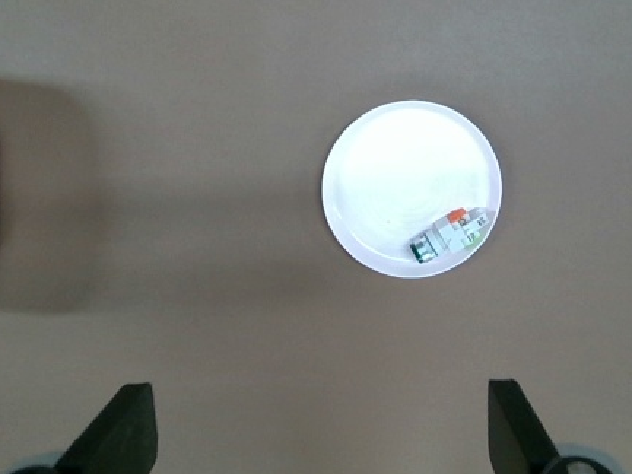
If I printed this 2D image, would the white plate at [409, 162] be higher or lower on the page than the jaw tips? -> higher
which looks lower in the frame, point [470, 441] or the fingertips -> point [470, 441]
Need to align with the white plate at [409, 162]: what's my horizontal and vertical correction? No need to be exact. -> 7 cm to the right, 3 cm up
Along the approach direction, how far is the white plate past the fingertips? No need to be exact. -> 43 cm
